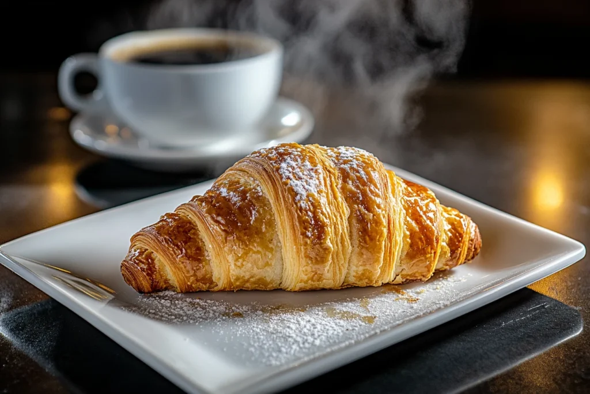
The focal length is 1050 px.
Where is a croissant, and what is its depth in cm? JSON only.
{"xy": [301, 228], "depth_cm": 43.9}
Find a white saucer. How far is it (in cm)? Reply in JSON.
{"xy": [190, 157], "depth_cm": 56.3}
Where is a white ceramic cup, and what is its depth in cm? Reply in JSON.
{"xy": [178, 85], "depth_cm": 57.9}
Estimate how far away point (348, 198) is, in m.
0.448
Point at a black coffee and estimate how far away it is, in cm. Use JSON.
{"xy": [196, 55], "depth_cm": 62.4}
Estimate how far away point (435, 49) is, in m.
0.835
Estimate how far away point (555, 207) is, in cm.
55.9
